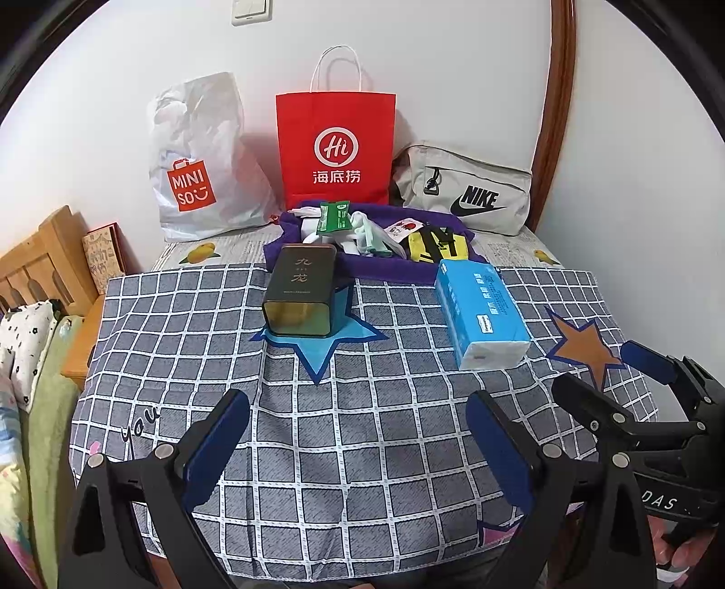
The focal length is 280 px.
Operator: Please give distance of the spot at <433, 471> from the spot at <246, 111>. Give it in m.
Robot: Straight line: 0.742m.
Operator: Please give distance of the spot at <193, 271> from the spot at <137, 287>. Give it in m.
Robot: Straight line: 0.118m.
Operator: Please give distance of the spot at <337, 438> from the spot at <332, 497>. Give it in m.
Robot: Straight line: 0.062m.
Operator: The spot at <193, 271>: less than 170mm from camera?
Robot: no
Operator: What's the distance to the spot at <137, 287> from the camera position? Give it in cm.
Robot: Roughly 37.2cm.
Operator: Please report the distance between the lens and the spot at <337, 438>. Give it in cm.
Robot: The camera is 25.7cm from the spot at <337, 438>.
